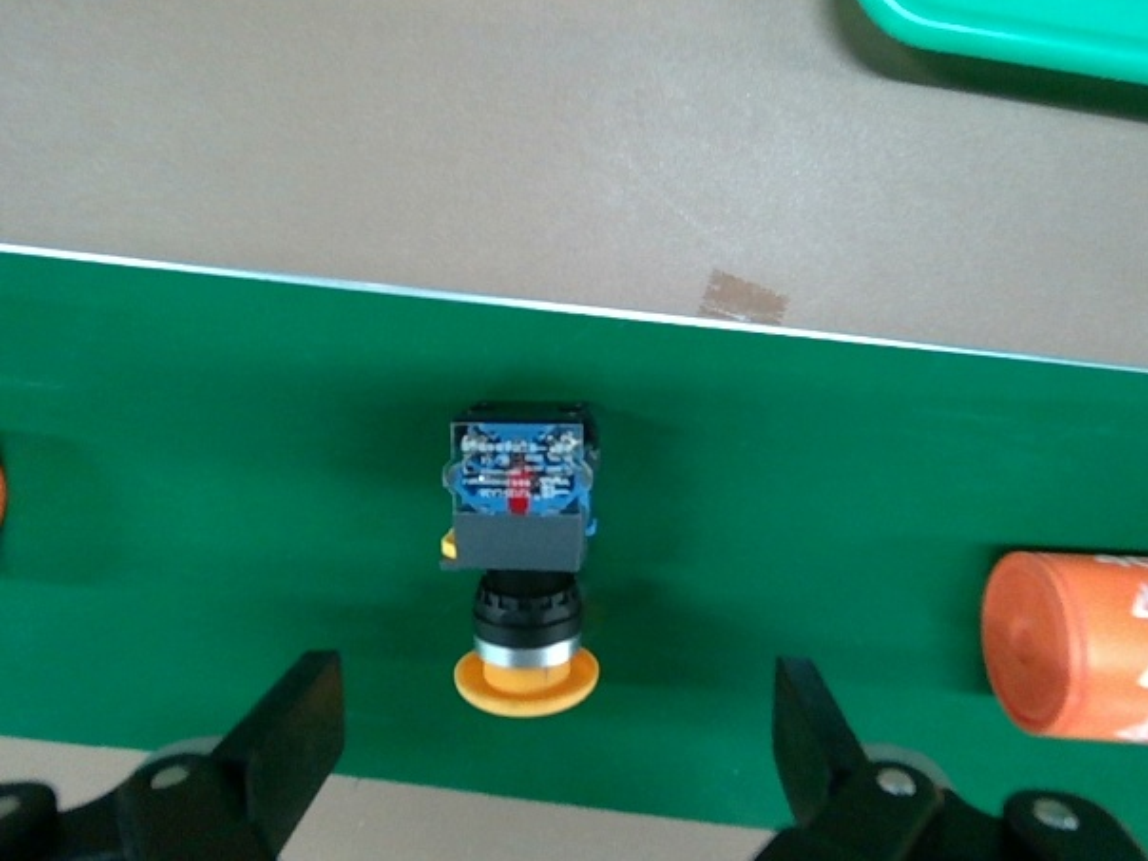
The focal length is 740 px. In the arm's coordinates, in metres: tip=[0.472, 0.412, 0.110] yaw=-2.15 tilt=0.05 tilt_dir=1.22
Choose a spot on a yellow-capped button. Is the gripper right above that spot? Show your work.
Yellow-capped button: pixel (519, 567)
Spot straight below the gripper: (571, 645)
Error right in the picture ≈ -0.012 m
Error up in the picture ≈ 0.020 m
Picture right, in the arm's axes = (cos(yaw), sin(yaw)) = (cos(-2.15), sin(-2.15)) = (-0.547, -0.837)
Picture up, in the arm's axes = (-sin(yaw), cos(yaw)) = (0.837, -0.547)
Move = error right · picture right + error up · picture up = -0.012 · (-0.547, -0.837) + 0.020 · (0.837, -0.547) = (0.023, -0.001) m
New position = tip + move = (0.472, 0.412) + (0.023, -0.001) = (0.495, 0.411) m
Length of the move = √(0.023² + (-0.001)²) = 0.023 m
Lined up (within 0.02 m)? 0.023 ≥ 0.02, so no
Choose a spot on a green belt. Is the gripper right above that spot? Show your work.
Green belt: pixel (856, 502)
Spot straight below the gripper: (571, 645)
Error right in the picture ≈ 0.077 m
Error up in the picture ≈ 0.027 m
Picture right, in the arm's axes = (cos(yaw), sin(yaw)) = (cos(-2.15), sin(-2.15)) = (-0.547, -0.837)
Picture up, in the arm's axes = (-sin(yaw), cos(yaw)) = (0.837, -0.547)
Move = error right · picture right + error up · picture up = 0.077 · (-0.547, -0.837) + 0.027 · (0.837, -0.547) = (-0.020, -0.079) m
New position = tip + move = (0.472, 0.412) + (-0.020, -0.079) = (0.452, 0.333) m
Length of the move = √((-0.020)² + (-0.079)²) = 0.081 m
Lined up (within 0.02 m)? 0.081 ≥ 0.02, so no
